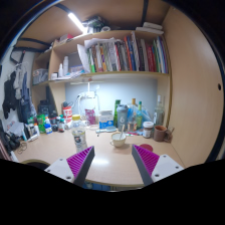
Tell me the distance from the viewpoint to the wooden desk located at (110, 169).
(1) 34.8 cm
(2) 16.6 cm
(3) 7.9 cm
Answer:
1
Tell me the distance from the viewpoint to the plastic bottle located at (79, 137).
(1) 80.1 cm
(2) 19.1 cm
(3) 39.1 cm
(4) 9.3 cm
Answer:
3
Tell me the distance from the viewpoint to the point at (146, 122).
(1) 63.6 cm
(2) 32.1 cm
Answer:
1
